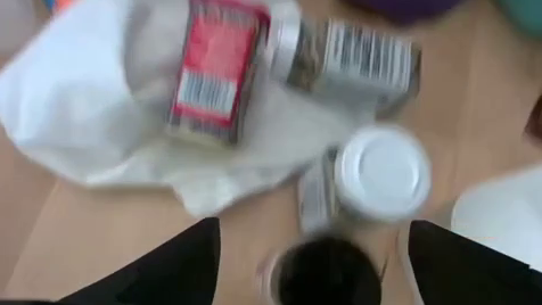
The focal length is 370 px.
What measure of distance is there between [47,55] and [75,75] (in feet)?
0.084

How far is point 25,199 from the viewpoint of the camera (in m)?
0.244

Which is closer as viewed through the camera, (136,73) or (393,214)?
(393,214)

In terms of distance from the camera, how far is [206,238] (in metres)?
0.089

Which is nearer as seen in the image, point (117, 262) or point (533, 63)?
point (117, 262)

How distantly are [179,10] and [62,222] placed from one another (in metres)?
0.162

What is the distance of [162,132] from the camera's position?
0.238 metres

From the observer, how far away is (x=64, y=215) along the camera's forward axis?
0.245 meters

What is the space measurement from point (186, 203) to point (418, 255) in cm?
17.9

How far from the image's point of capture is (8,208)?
0.241 meters

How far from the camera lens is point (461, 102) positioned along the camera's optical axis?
1.054ft

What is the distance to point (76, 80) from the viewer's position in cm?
20.9

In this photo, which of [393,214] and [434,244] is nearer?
[434,244]

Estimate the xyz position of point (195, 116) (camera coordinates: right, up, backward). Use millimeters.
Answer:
(-42, 20, -205)

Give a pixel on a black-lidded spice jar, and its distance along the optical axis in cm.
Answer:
[328, 288], 14.9 cm

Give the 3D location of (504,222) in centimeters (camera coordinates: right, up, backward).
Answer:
(18.7, -5.6, -28.9)

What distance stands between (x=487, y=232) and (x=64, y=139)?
0.308 meters

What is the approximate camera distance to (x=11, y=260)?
232 millimetres

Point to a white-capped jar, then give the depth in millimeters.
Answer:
(383,174), 171 millimeters

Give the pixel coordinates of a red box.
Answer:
(214,68)
